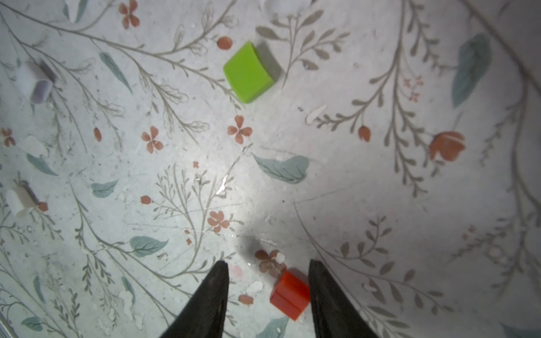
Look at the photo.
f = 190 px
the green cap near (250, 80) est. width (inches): 0.6
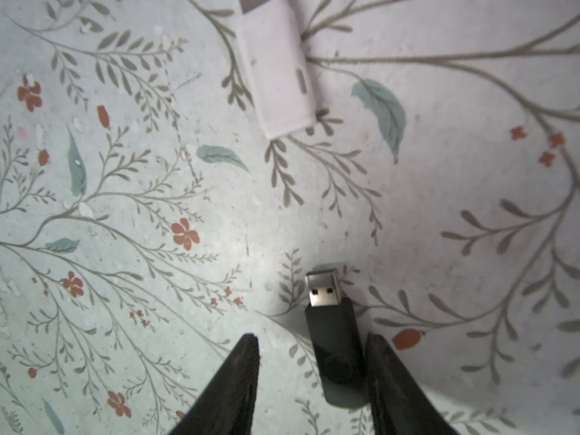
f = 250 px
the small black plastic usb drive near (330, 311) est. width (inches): 0.7
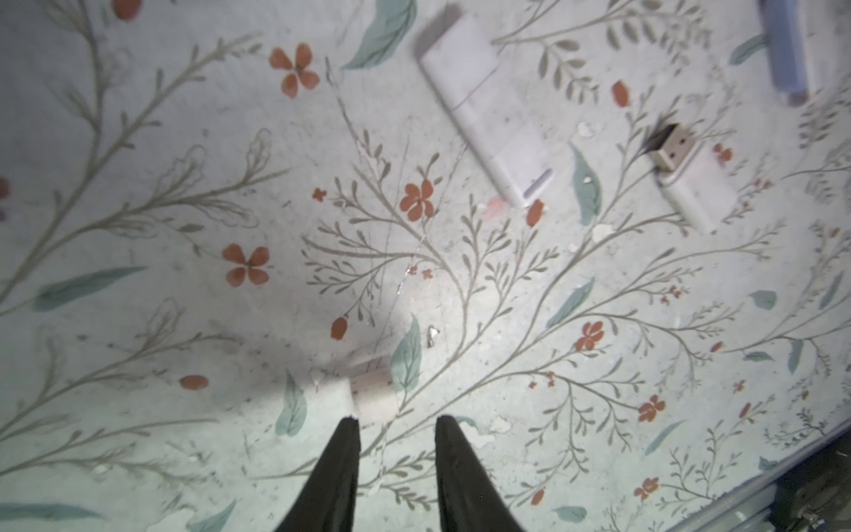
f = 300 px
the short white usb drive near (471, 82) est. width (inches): 0.9
